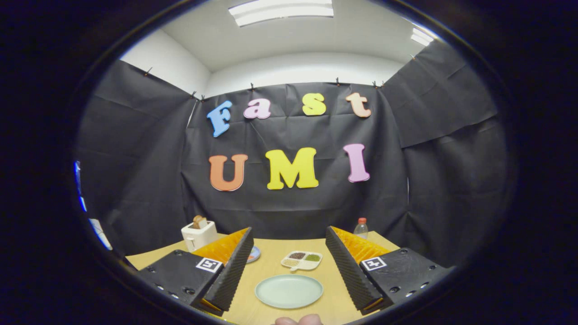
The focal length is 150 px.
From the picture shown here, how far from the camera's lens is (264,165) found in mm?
1023

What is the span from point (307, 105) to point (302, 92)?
208mm

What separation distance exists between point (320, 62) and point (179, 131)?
2089 millimetres

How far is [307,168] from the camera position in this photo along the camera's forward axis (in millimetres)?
1012

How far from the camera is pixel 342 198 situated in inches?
37.02

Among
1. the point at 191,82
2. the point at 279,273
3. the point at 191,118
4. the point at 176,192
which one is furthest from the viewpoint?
the point at 191,82

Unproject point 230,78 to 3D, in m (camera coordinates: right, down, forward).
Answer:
(-0.968, -1.523, 1.688)

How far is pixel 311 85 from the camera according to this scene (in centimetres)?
123.2

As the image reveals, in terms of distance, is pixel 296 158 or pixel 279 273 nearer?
pixel 279 273

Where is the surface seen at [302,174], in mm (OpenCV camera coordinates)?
(67, 73, 1001)

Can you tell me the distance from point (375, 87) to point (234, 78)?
193.5 cm

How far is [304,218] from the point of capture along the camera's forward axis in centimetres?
90.9

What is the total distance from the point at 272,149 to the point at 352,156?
0.59 meters

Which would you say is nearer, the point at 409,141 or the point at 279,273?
the point at 279,273

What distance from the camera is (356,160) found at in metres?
1.01

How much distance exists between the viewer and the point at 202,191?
0.93 meters

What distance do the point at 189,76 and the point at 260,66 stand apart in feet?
3.77

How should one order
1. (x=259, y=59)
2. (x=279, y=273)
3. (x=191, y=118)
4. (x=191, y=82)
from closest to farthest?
1. (x=279, y=273)
2. (x=191, y=118)
3. (x=191, y=82)
4. (x=259, y=59)

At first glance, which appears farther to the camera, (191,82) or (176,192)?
(191,82)

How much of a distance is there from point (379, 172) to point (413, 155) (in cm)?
34.1

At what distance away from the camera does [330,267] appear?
16.37 inches

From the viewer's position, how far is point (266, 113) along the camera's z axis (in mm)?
1130

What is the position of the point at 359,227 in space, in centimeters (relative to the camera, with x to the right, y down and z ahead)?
(25.8, 28.0, 47.6)
